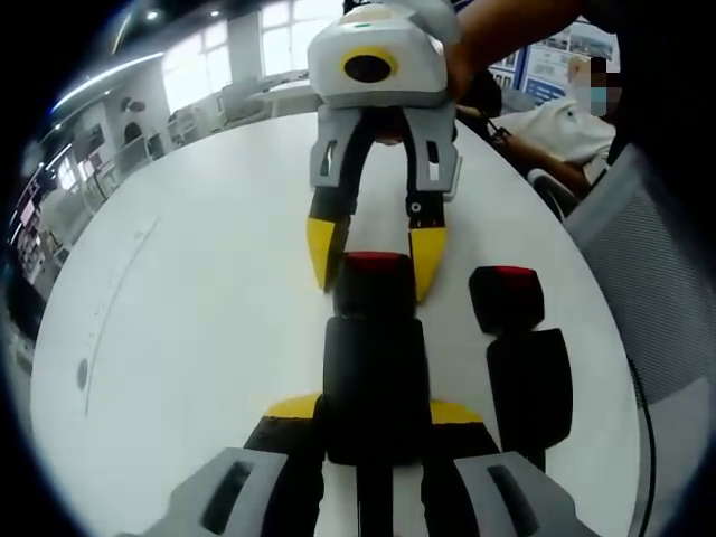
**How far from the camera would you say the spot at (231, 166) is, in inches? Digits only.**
12.0

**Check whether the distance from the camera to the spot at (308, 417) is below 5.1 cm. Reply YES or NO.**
NO

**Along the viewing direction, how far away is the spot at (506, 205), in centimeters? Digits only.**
24.4

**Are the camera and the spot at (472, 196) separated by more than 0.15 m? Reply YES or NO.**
YES

